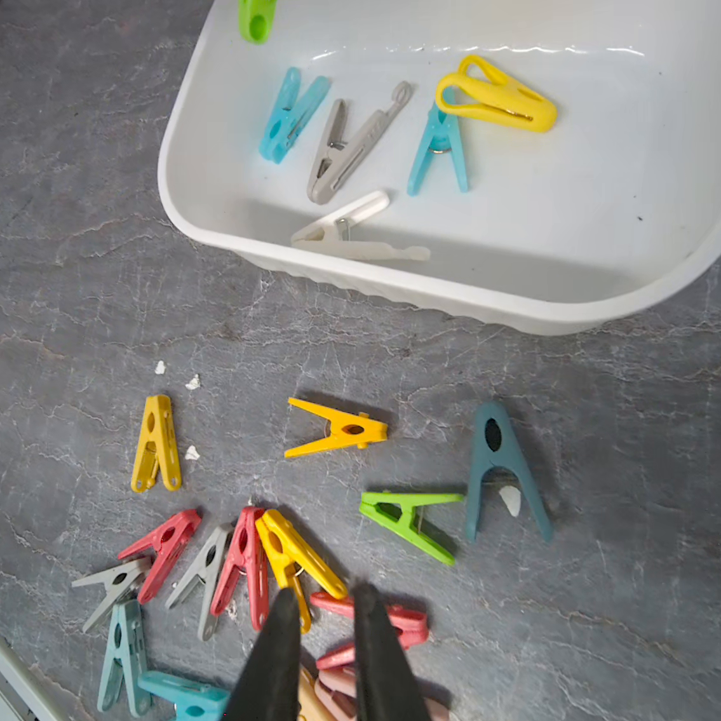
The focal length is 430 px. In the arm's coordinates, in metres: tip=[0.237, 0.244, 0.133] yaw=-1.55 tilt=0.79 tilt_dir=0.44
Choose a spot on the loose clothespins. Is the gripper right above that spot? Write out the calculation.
Loose clothespins: at (247, 567)
Going straight down, the gripper lands at: (414, 548)
Error right in the image: about -0.086 m
Error up in the image: about -0.013 m
Image right, in the arm's axes = (cos(yaw), sin(yaw)) = (cos(-1.55), sin(-1.55)) = (0.021, -1.000)
Image up, in the arm's axes = (-sin(yaw), cos(yaw)) = (1.000, 0.021)
Move = error right * image right + error up * image up = -0.086 * (0.021, -1.000) + (-0.013) * (1.000, 0.021) = (-0.015, 0.086) m
New position = tip + move = (0.237, 0.244) + (-0.015, 0.086) = (0.222, 0.330) m
Distance to move = sqrt((-0.015)^2 + 0.086^2) = 0.087 m
Lined up (within 0.02 m)? 0.087 >= 0.02, so no
